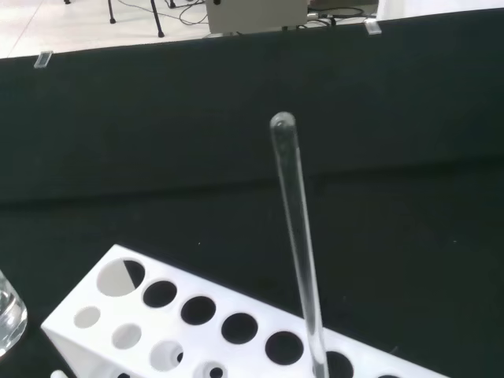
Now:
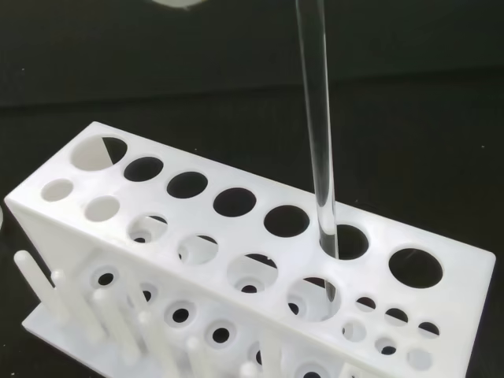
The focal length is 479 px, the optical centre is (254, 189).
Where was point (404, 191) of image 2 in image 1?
[387, 287]
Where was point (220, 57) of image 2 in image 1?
[220, 147]
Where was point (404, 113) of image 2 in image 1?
[386, 206]
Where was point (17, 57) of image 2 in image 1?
[33, 148]
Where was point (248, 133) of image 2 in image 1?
[247, 227]
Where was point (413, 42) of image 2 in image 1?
[393, 132]
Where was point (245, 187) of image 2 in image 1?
[248, 312]
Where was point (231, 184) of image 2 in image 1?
[236, 309]
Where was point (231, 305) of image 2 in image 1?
out of view
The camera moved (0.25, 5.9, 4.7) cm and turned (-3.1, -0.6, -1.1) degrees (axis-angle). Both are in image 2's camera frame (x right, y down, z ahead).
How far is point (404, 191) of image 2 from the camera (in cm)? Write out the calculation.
Match in image 1: (387, 287)
Lens distortion: small
With the camera's turn undone = (387, 287) rotated by (3.1, 0.6, 1.1) degrees = (389, 263)
Parallax in y = 263 - 191 = 72 px
Pixels from centre = 263 - 189 = 74 px
Depth = (focal length × move down - pixels from centre × move ahead) / parallax = (479 × 5.9 - 74 × 4.7) / 72 = (2826.1 - 347.8) / 72 = 2478.3 / 72 = 34.4 cm
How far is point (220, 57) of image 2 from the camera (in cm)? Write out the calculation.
Match in image 1: (220, 147)
Lens distortion: small
With the camera's turn undone = (220, 147) rotated by (3.1, 0.6, 1.1) degrees = (226, 120)
Parallax in y = 120 - 57 = 63 px
Pixels from centre = 120 - 189 = -69 px
Depth = (focal length × move down - pixels from centre × move ahead) / parallax = (479 × 5.9 - (-69) × 4.7) / 63 = (2826.1 - (-324.3)) / 63 = 3150.4 / 63 = 50.0 cm
